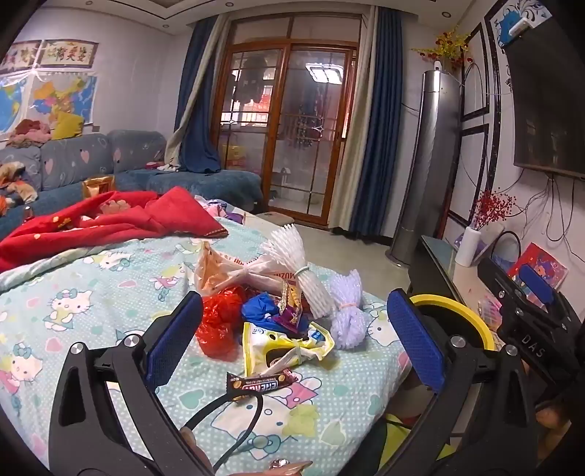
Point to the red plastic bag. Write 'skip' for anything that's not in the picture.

<218, 326>

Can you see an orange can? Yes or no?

No

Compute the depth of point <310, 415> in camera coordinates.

17 centimetres

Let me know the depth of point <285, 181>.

266 centimetres

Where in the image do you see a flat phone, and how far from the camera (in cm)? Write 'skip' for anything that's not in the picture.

skip

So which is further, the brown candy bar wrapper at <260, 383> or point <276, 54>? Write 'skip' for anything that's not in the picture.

Point <276, 54>

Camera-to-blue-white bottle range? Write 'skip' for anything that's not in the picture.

skip

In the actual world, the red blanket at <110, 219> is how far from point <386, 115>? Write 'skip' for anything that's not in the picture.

217 centimetres

